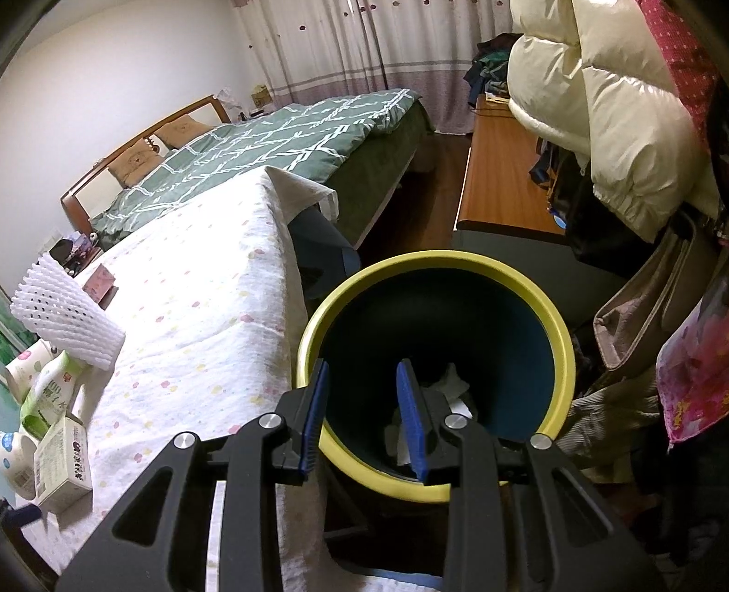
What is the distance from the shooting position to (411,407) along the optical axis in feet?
0.29

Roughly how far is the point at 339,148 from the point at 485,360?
2.931 feet

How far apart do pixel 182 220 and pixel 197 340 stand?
254 millimetres

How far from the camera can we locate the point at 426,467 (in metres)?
0.06

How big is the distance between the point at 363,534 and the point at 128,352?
67.4 centimetres

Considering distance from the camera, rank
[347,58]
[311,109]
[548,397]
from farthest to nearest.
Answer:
1. [347,58]
2. [311,109]
3. [548,397]

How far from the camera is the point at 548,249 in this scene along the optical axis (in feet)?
1.53

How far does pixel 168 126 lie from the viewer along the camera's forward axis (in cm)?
180.3

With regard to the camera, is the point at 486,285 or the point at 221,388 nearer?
the point at 221,388

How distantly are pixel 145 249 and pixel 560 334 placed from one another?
0.55 metres

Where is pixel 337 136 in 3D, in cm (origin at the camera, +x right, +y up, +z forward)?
(-10.2, 61.7, 97.1)

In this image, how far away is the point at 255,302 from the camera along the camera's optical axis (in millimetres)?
222

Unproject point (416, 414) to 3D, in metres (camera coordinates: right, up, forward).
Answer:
(0.017, -0.038, 0.083)

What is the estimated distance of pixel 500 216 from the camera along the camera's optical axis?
0.51 meters

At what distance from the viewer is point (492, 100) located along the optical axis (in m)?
1.22

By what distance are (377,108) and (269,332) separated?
1.52m

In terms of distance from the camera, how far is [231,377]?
175mm

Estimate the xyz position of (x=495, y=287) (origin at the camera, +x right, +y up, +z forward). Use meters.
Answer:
(0.131, 0.008, 0.265)

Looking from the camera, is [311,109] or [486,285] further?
[311,109]

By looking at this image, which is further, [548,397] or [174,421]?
[548,397]

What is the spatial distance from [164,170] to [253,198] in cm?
205.5

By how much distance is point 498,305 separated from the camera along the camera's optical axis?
27.0 cm

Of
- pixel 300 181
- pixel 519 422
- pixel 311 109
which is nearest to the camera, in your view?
pixel 519 422
